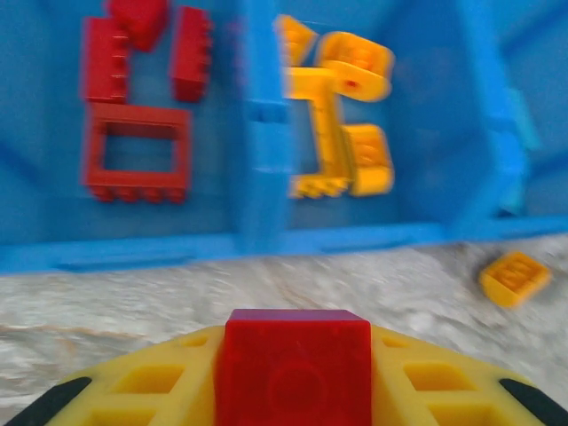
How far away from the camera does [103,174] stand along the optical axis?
0.221 metres

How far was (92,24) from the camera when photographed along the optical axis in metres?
0.242

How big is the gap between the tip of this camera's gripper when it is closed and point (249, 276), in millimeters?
177

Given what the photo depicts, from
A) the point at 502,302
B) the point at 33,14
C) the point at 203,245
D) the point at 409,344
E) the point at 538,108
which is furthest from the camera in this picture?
the point at 538,108

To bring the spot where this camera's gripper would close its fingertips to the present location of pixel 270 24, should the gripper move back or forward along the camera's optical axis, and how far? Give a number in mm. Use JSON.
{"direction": "forward", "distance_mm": 96}

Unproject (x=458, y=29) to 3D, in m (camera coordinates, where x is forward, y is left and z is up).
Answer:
(0.238, -0.118, 0.127)

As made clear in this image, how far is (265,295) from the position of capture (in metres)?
0.266

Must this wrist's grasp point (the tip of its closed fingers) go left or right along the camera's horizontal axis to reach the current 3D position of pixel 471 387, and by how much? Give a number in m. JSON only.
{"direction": "right", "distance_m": 0.031}

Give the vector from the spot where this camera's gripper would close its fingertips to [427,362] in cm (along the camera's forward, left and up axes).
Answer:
(-2.4, -2.6, 0.5)

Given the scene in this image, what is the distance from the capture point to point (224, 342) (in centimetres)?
7.3

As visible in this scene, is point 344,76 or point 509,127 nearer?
point 509,127

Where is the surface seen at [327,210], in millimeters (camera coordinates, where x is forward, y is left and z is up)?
(293, -32, 2)

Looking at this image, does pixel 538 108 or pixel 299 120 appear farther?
pixel 538 108

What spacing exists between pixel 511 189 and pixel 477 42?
10.1cm

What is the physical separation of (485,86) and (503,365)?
0.801 feet

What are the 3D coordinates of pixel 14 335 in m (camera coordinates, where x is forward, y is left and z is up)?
(0.218, 0.174, -0.077)

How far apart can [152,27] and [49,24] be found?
76mm

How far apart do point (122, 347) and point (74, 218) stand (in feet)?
0.309

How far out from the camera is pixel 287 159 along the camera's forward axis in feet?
0.570

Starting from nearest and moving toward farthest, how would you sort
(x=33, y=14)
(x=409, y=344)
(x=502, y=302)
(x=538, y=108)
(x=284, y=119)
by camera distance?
1. (x=409, y=344)
2. (x=284, y=119)
3. (x=33, y=14)
4. (x=502, y=302)
5. (x=538, y=108)

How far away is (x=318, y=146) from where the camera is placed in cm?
29.9

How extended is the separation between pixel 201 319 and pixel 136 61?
208 millimetres

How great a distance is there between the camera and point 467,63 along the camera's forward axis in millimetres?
232

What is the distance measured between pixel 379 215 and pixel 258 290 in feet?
0.404

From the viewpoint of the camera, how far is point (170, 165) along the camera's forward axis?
263mm

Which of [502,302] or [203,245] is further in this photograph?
[502,302]

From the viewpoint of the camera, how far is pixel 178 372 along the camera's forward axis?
2.69 inches
